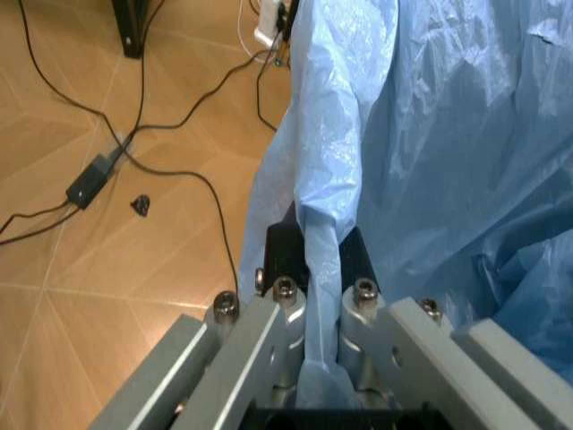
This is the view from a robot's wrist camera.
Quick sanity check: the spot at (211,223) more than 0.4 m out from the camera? Yes
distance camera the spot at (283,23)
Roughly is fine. Its depth is about 1.16 m.
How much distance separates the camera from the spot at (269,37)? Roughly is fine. I'd estimate 1.20 m.
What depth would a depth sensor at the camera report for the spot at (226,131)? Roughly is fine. Close to 1.02 m.
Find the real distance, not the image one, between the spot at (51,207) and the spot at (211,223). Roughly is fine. Somewhere around 0.44 m.
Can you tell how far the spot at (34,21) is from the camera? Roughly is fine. It's roughly 1.01 m from the lens.
